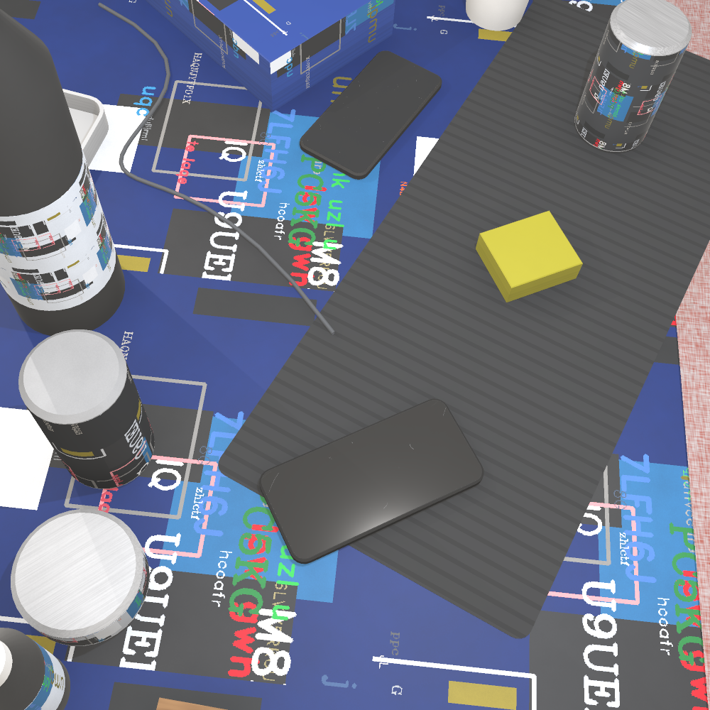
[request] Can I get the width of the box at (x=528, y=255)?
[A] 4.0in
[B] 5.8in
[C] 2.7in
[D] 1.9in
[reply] [C]
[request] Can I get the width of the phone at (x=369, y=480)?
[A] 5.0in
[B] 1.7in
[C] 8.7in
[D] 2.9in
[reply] [D]
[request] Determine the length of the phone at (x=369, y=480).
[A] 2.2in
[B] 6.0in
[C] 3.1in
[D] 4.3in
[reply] [B]
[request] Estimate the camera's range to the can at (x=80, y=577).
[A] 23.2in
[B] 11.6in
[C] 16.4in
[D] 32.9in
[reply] [A]
